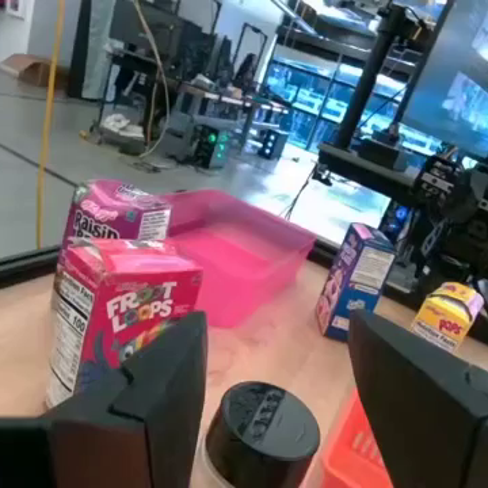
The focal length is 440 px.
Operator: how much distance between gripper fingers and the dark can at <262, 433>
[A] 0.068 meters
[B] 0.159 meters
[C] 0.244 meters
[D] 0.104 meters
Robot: A
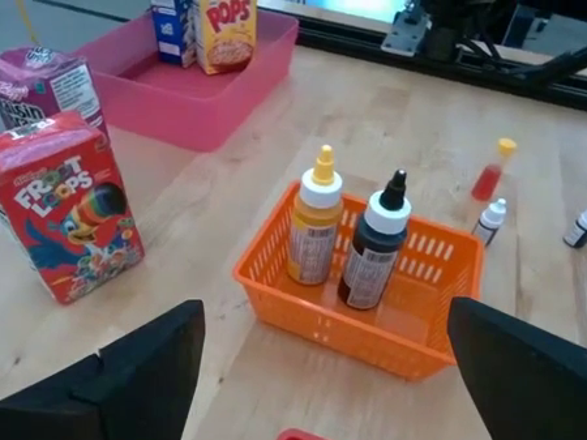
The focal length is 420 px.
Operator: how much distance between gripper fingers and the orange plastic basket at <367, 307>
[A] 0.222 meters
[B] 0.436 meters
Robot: A
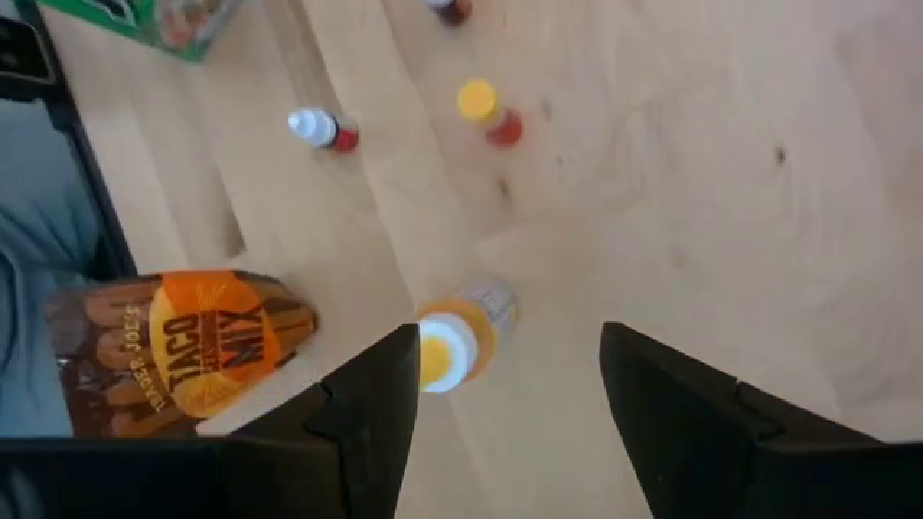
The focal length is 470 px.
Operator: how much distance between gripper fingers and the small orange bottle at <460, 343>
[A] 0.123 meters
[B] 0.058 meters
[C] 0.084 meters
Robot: B
